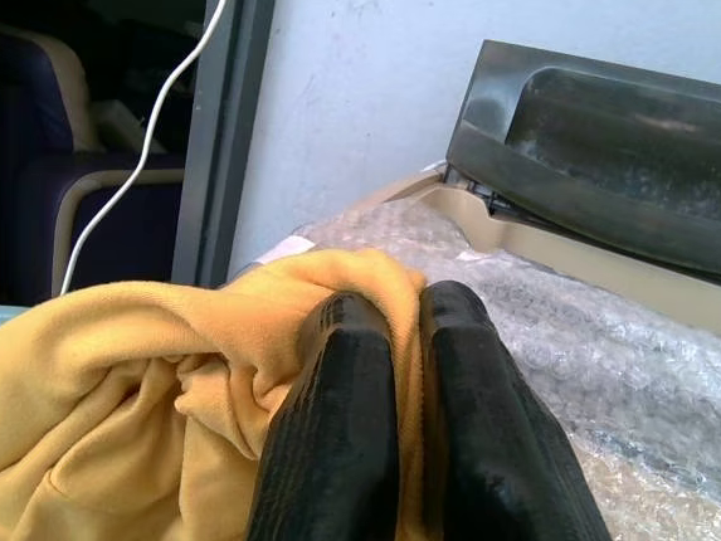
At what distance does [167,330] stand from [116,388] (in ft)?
0.067

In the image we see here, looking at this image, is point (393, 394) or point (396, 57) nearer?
point (393, 394)

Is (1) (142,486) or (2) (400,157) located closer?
(1) (142,486)

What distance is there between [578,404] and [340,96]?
66.8 cm

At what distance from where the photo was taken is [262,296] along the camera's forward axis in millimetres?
101

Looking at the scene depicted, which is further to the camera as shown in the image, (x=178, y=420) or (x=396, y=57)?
(x=396, y=57)

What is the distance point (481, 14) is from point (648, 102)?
29.8 cm

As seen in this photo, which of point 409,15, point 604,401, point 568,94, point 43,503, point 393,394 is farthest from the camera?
point 409,15

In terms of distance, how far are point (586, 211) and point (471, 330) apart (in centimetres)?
50.9

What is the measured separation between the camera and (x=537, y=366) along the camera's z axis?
248mm

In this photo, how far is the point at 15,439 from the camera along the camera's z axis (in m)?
0.108

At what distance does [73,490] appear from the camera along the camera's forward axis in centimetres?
10.4

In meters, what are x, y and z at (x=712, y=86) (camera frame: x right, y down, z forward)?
(0.340, -0.178, 0.495)

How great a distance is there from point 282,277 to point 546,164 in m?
0.493

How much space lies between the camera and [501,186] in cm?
55.8

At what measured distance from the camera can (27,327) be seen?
0.344 ft

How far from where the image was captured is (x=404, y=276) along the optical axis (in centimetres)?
9.8

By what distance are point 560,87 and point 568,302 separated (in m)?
0.335

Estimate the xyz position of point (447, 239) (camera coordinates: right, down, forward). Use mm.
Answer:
(61, -21, 357)

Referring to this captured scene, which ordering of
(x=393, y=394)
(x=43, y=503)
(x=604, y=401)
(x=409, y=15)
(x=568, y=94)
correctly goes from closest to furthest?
1. (x=393, y=394)
2. (x=43, y=503)
3. (x=604, y=401)
4. (x=568, y=94)
5. (x=409, y=15)

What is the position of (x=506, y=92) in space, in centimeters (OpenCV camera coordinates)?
(15.9, -19.4, 55.7)

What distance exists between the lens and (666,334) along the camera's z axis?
0.873 feet

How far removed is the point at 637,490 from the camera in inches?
7.90
